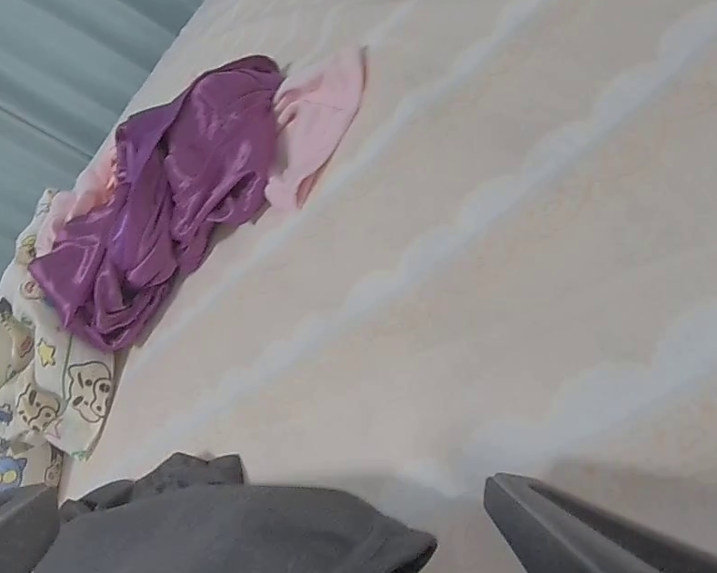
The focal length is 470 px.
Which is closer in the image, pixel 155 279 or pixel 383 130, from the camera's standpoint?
pixel 383 130

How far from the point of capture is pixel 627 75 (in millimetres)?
139

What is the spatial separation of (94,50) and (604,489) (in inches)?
68.65

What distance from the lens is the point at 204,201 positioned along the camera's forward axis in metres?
0.28

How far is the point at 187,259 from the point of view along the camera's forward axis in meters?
0.31

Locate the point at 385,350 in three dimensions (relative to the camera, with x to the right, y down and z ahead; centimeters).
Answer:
(1.0, 2.2, 16.8)

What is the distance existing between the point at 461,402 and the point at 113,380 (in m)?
0.29

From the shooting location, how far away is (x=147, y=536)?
0.16 m

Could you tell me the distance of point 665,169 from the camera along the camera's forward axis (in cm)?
12.0

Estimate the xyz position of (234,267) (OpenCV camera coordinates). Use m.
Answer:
(-0.074, -0.011, 0.274)

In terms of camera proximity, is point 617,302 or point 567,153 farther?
point 567,153

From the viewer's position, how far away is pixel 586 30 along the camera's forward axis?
0.514ft

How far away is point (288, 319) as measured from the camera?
21.5 cm

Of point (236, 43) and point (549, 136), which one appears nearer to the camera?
point (549, 136)

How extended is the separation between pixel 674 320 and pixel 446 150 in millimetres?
110

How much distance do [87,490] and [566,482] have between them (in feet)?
1.07

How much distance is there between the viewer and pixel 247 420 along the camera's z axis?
0.669 feet

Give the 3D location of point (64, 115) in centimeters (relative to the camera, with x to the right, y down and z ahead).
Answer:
(-106.3, -63.2, 144.5)

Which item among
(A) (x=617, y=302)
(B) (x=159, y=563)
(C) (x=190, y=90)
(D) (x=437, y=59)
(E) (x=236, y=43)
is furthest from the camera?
(E) (x=236, y=43)

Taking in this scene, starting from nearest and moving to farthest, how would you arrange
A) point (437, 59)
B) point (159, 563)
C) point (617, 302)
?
point (617, 302) < point (159, 563) < point (437, 59)

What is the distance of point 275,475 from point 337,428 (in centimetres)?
3.5

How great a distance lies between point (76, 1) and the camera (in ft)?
3.85

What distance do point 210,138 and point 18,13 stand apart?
1543mm
